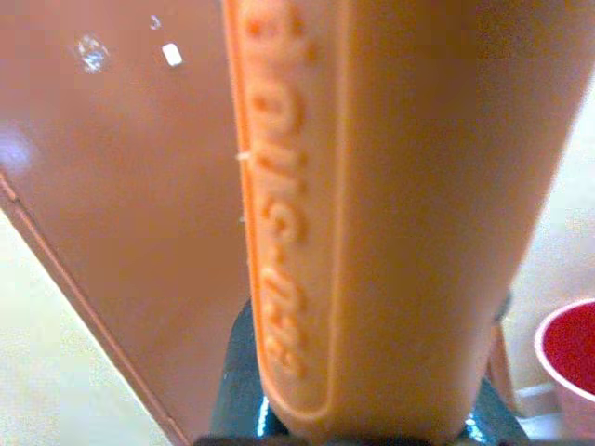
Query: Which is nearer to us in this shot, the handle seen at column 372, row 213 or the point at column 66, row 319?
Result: handle seen at column 372, row 213
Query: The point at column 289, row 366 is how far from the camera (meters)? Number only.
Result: 0.068
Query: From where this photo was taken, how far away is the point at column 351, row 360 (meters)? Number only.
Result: 0.061
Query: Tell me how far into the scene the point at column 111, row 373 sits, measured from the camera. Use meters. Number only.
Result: 0.941
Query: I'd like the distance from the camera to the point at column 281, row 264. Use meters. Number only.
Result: 0.061
